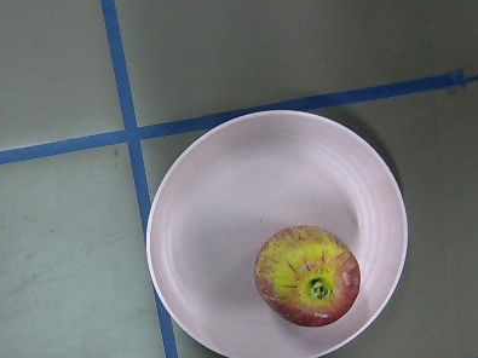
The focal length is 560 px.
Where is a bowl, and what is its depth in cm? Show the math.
Pixel: (264, 173)
Edges: (147, 237), (407, 237)
Span in pixels = 407 - 147 = 260 px
True span ≈ 19.8 cm
Distance = focal length · true span / span in pixels = 560 · 19.8 / 260 = 42.6 cm
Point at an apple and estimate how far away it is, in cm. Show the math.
Pixel: (306, 270)
Edges: (270, 237), (345, 313)
Span in pixels = √((345 - 270)² + (313 - 237)²) = 107 px
True span ≈ 7.4 cm
Distance = focal length · true span / span in pixels = 560 · 7.4 / 107 = 38.7 cm
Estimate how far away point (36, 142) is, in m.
0.441
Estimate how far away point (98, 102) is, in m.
0.435
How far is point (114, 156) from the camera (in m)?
0.443
